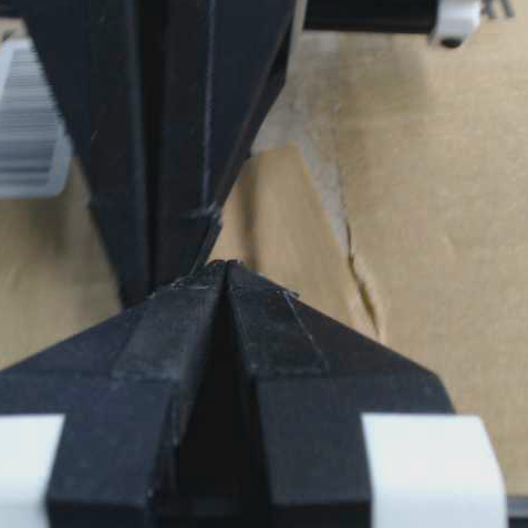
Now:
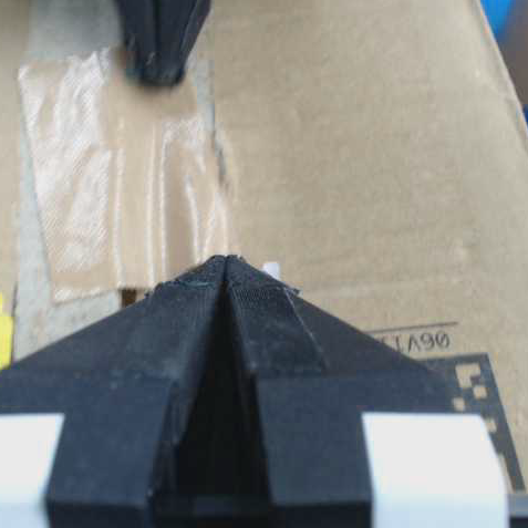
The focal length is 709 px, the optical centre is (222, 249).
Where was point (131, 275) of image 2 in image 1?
hidden
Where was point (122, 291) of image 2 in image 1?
hidden
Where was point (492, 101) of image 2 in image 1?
out of view
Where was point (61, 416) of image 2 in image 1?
on the gripper
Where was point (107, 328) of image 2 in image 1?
on the gripper
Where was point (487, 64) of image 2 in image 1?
out of view
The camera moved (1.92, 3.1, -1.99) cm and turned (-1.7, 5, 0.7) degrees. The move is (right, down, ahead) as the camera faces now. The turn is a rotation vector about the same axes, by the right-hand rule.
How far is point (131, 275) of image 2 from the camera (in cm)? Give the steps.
In image 1: hidden, so can't triangulate
Estimated depth ~ 14.9 cm
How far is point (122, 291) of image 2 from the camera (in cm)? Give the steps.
In image 1: hidden, so can't triangulate
Estimated depth ~ 14.8 cm
